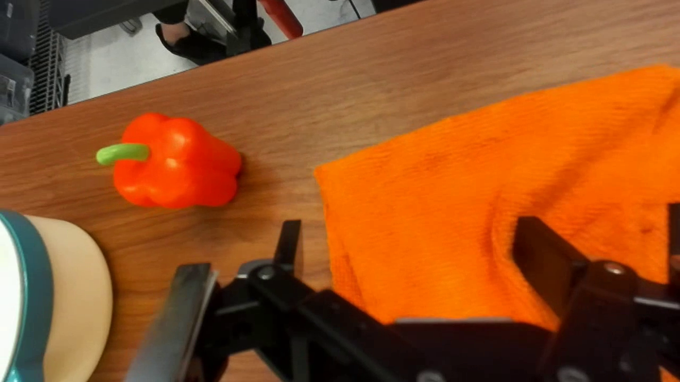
At which pixel can you see the cloth, and how far away, in mm? 415,185, 192mm
So how far away from us is the surface at 360,35 in this picture? Around 223mm.
